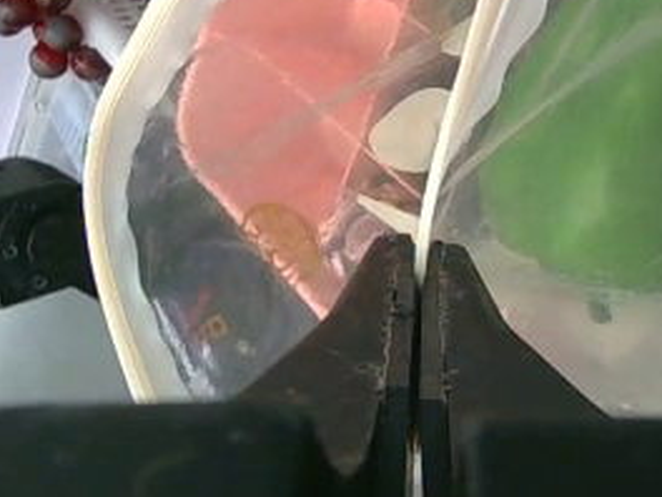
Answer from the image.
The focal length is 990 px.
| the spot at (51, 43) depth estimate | 526 mm |
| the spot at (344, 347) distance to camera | 99 mm |
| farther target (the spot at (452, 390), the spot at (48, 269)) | the spot at (48, 269) |
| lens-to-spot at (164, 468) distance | 36 mm |
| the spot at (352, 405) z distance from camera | 84 mm |
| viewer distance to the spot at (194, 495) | 35 mm |
